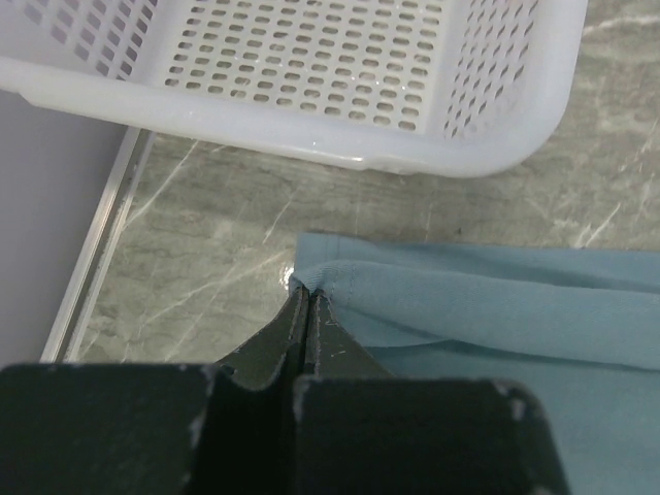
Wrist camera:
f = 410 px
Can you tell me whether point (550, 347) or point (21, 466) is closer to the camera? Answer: point (21, 466)
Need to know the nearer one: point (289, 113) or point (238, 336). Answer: point (289, 113)
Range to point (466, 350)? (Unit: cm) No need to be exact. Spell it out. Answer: twenty-two centimetres
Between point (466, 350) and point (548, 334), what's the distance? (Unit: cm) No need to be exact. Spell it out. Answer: four centimetres
